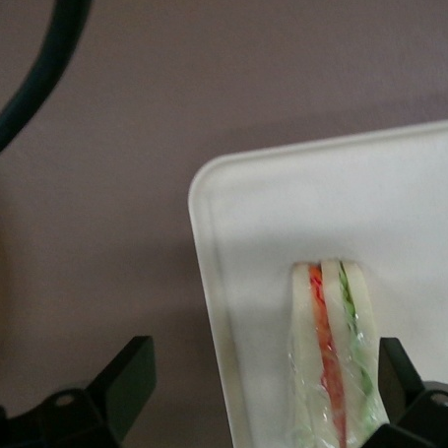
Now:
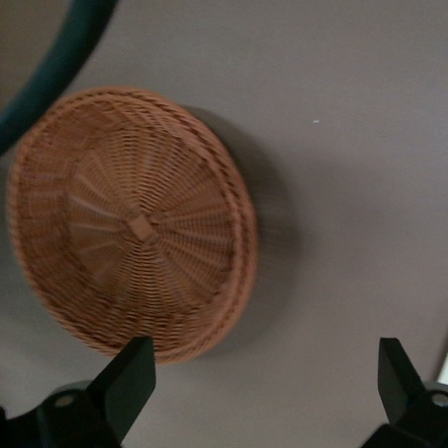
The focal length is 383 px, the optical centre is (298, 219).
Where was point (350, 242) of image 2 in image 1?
[43, 173]
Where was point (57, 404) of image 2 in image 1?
on the gripper
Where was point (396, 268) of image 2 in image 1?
[104, 180]
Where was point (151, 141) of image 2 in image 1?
out of view
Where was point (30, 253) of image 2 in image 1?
out of view
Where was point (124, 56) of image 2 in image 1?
out of view
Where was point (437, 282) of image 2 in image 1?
[155, 175]
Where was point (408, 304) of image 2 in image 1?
[139, 220]
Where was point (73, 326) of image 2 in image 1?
out of view
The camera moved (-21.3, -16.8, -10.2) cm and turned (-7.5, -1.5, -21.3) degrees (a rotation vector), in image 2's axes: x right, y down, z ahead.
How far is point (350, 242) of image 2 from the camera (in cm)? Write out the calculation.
Match in image 1: (43, 173)
Lens distortion: small
Corrected for the turn = (43, 173) rotated by (7.5, 1.5, 21.3) degrees = (91, 32)
Disparity in x = 91 − 350 = -259 px
Pixels from centre = 91 − 298 = -207 px
Depth = (focal length × move right − pixels from centre × move ahead) / disparity = (383 × (-21.3) − (-207) × (-10.2)) / (-259) = (-8157.9 − 2111.4) / (-259) = -10269.3 / (-259) = 39.6 cm
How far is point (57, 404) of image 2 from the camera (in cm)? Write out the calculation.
Match in image 1: it moves with the camera, so can't triangulate
Depth by eye ≈ 10.2 cm
